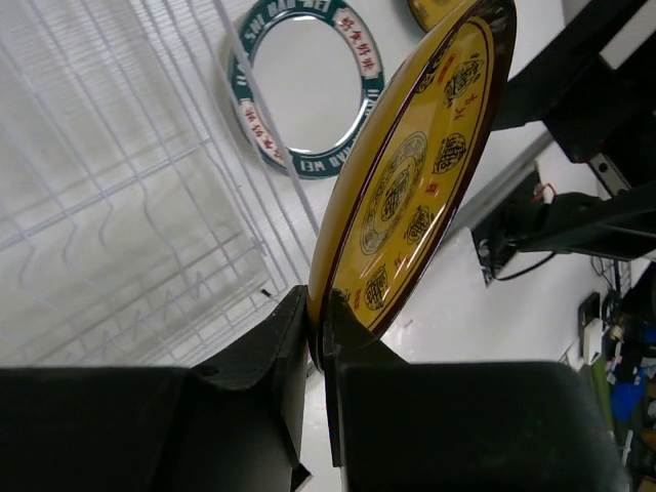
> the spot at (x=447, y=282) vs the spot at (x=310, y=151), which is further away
The spot at (x=447, y=282)
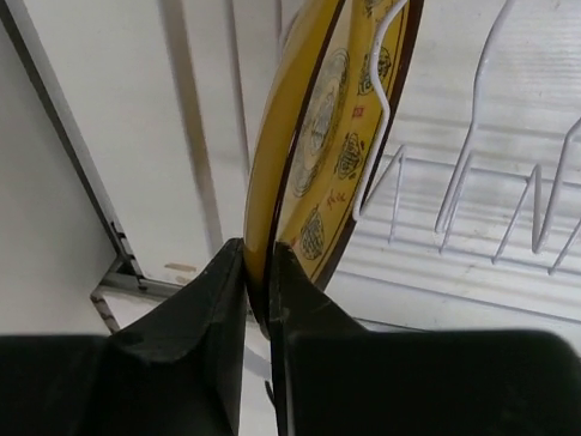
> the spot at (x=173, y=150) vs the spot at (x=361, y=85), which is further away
The spot at (x=173, y=150)
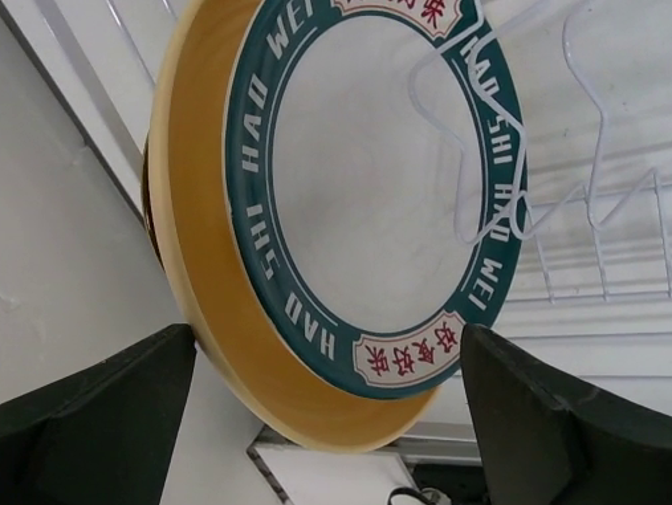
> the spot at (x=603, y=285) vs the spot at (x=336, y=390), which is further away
The spot at (x=603, y=285)
